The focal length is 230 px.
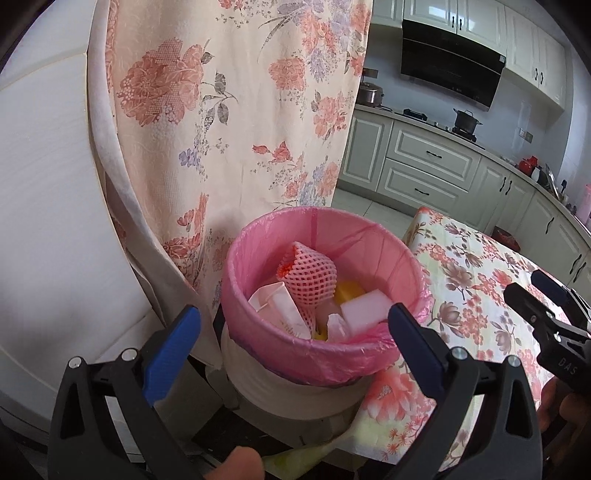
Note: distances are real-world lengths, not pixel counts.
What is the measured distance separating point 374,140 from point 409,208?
0.633m

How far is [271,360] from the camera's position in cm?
21.0

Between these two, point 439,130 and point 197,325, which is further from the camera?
point 439,130

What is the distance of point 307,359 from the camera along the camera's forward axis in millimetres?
178

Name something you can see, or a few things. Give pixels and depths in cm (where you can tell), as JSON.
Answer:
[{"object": "pink-white carton", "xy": [281, 308], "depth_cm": 28.7}, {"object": "white sponge block", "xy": [366, 310], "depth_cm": 28.8}, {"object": "flowered curtain", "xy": [240, 111], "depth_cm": 29.0}, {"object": "red-and-white foam fruit net", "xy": [312, 275]}]

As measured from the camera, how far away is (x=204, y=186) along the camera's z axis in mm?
291

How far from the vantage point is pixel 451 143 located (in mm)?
1269

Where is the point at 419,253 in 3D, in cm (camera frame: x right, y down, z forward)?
(24.8, 2.1, 40.3)

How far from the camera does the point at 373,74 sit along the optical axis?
168.1cm

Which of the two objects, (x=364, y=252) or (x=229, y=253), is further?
(x=364, y=252)

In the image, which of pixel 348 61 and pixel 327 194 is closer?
pixel 348 61

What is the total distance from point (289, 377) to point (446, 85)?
2.324m

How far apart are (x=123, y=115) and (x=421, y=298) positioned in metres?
0.362

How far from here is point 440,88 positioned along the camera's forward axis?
1401 millimetres

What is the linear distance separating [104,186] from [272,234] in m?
0.238

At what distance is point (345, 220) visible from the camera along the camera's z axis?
34.9 centimetres

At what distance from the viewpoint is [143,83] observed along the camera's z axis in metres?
0.141

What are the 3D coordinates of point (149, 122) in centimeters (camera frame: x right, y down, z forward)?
(-14.3, -11.9, 16.8)
